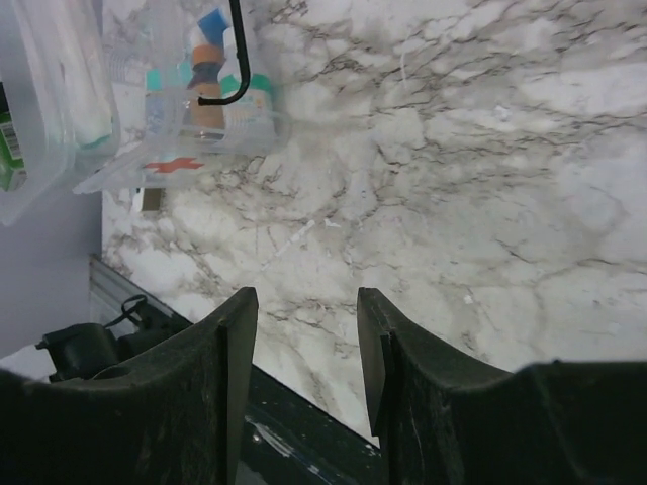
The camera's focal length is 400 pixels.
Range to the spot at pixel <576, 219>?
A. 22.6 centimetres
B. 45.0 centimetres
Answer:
A
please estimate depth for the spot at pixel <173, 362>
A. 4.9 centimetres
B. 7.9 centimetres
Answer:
B
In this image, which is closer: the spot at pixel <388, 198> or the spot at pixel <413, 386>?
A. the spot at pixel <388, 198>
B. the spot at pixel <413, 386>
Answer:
B
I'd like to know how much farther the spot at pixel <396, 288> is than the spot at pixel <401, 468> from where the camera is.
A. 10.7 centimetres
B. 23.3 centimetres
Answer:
B
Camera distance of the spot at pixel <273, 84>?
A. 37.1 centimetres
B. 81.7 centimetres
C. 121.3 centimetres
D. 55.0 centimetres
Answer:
A
